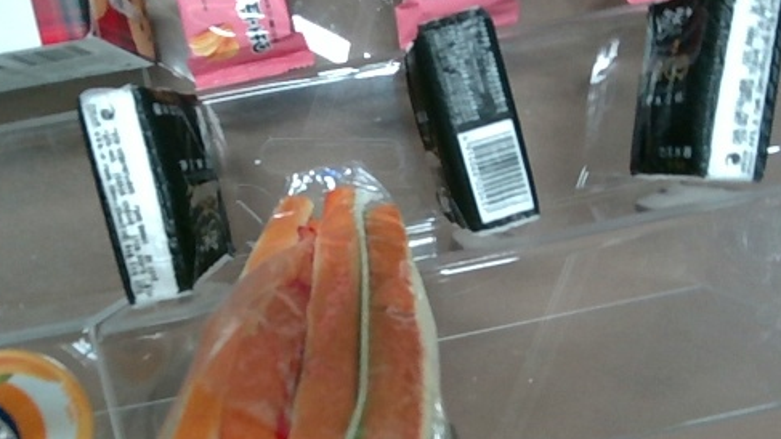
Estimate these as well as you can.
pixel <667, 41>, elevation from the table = 116mm
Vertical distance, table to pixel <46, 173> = 0mm
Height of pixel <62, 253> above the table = 0mm
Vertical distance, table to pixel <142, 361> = 148mm
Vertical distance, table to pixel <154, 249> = 142mm
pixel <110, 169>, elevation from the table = 143mm
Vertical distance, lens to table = 354mm
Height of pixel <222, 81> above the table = 56mm
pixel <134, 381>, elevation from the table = 148mm
